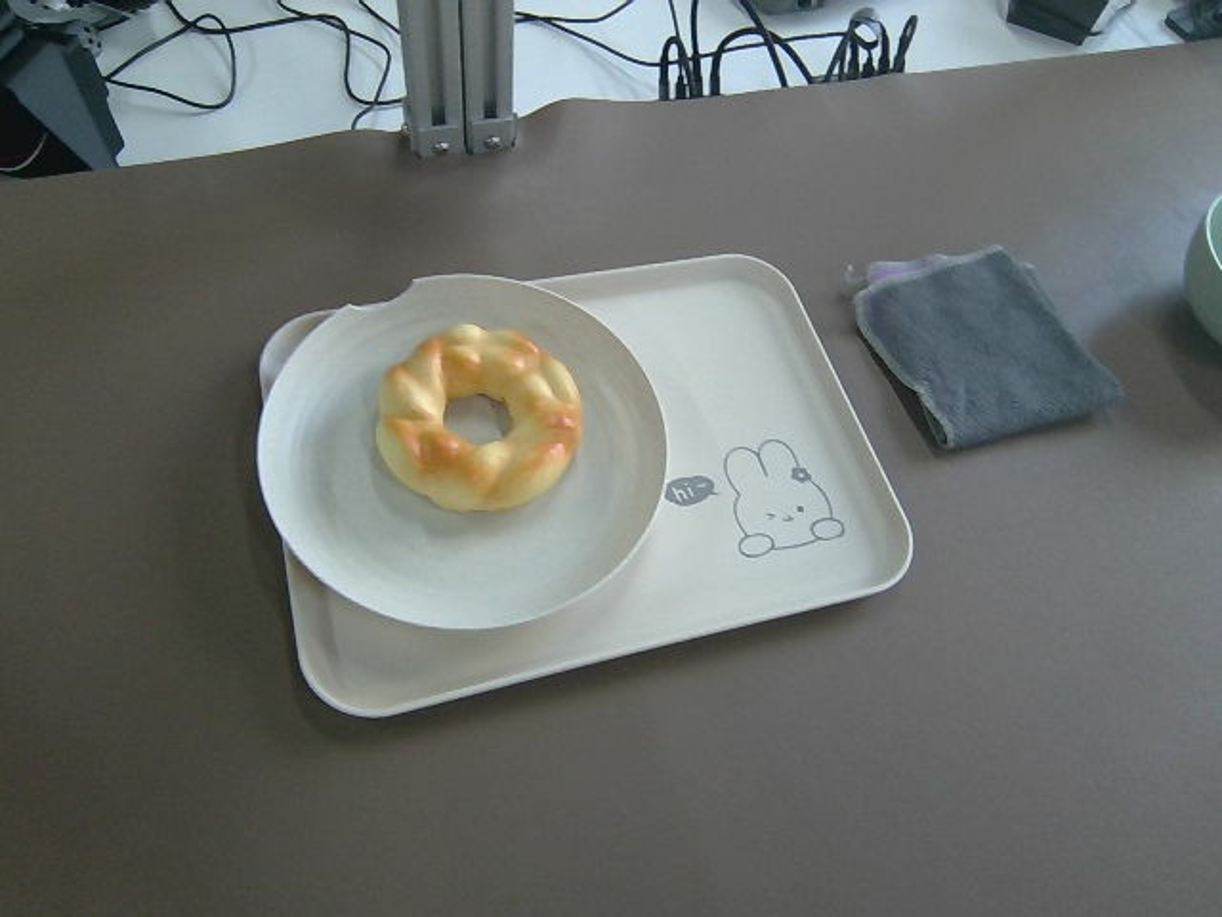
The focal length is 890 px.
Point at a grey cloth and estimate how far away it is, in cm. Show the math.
Pixel: (965, 329)
Edges: (922, 259), (1038, 427)
Size in pixels = sqrt((1038 - 922)^2 + (427 - 259)^2) = 204 px
Actual size ≈ 12.8 cm
Depth = focal length * actual size / size in pixels = 890 * 12.8 / 204 = 55.8 cm
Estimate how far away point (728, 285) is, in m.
0.540
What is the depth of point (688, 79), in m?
0.718
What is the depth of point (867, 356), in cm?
52.9
